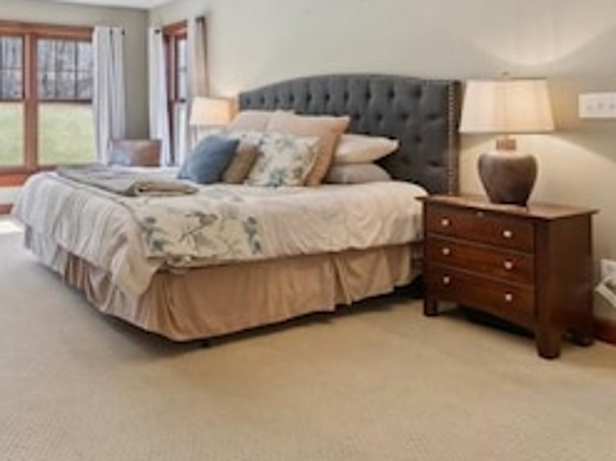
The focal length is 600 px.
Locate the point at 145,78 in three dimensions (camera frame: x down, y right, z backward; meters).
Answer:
(-1.83, -1.93, -6.79)

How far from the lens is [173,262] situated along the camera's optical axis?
266 centimetres

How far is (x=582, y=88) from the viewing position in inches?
136

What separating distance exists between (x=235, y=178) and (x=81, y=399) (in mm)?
1890

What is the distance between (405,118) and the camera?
4125mm

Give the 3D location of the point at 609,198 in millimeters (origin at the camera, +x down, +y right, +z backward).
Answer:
(-213, 1362, -3468)

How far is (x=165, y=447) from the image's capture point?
6.76 ft

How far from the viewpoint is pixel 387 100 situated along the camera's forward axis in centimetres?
421

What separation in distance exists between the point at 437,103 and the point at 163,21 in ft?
12.2

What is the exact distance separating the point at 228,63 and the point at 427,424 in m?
4.01

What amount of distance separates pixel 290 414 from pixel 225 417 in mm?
239

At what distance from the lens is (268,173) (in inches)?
149

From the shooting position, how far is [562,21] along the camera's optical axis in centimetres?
346

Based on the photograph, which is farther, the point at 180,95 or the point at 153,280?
the point at 180,95

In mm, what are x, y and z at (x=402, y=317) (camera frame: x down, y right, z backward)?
(427, 432, -3628)

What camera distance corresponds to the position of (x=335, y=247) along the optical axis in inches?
130

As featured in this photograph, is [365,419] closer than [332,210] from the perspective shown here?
Yes

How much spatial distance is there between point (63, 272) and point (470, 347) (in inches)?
85.9

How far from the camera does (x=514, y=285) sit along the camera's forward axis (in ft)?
10.7

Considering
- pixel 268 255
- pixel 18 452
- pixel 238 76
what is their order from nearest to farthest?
pixel 18 452
pixel 268 255
pixel 238 76

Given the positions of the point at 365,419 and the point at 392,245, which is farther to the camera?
the point at 392,245

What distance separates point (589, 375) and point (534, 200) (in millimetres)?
965

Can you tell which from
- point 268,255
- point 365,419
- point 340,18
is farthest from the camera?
point 340,18
